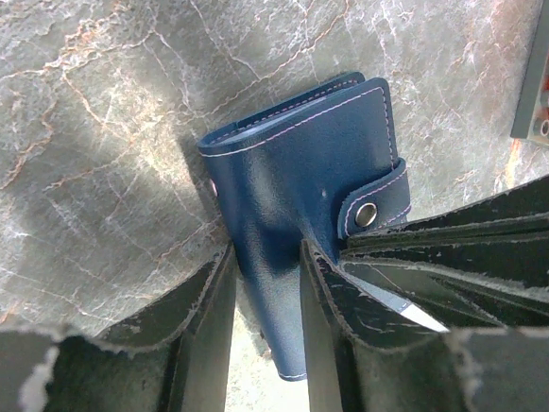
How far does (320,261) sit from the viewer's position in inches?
4.76

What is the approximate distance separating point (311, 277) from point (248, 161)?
4.3 cm

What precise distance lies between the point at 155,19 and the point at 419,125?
0.126m

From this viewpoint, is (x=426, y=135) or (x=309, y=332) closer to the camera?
(x=309, y=332)

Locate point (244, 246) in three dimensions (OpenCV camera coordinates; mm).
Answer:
(-11, 14, 141)

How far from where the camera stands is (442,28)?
0.606 ft

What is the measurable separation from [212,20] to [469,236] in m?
0.103

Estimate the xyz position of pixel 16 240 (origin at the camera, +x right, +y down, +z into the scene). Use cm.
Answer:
(-7.4, 1.0, 11.6)

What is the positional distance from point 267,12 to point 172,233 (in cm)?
8.3

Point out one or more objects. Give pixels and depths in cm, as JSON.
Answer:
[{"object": "grey marbled counter", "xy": [35, 113], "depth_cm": 11.1}, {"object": "metal snap", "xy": [365, 214], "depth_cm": 15.6}, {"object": "card holder", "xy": [308, 152], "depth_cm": 13.9}]

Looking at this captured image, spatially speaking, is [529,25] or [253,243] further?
[529,25]

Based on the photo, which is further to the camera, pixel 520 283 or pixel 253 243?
pixel 253 243

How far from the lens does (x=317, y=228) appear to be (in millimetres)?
150

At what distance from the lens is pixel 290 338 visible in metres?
0.161

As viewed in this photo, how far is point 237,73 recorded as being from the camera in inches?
5.46

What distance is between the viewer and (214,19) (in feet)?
0.427

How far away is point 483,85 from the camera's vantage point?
20.9 centimetres

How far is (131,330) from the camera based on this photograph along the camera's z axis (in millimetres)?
73
